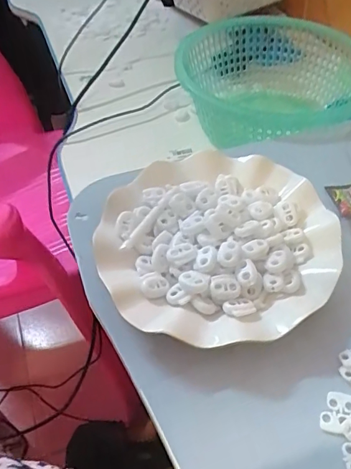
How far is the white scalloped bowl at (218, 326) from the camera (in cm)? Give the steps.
Endpoints: (92, 248), (341, 248)
Actual span ≈ 19.7 cm
Span in pixels = 341 - 92 = 249 px
Focal length ≈ 450 px
Depth = focal length · actual span / span in pixels = 450 · 19.7 / 249 = 35.6 cm
